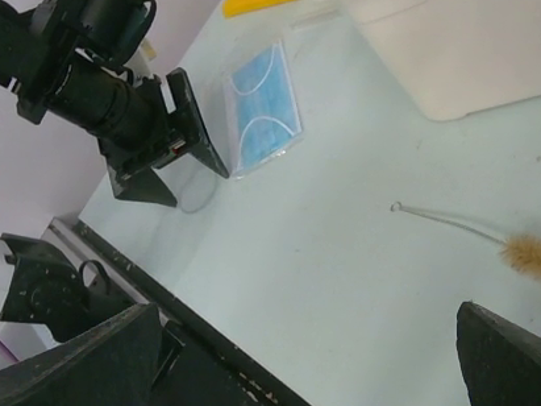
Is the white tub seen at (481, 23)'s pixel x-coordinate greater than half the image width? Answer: yes
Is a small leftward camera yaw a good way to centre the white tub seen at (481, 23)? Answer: no
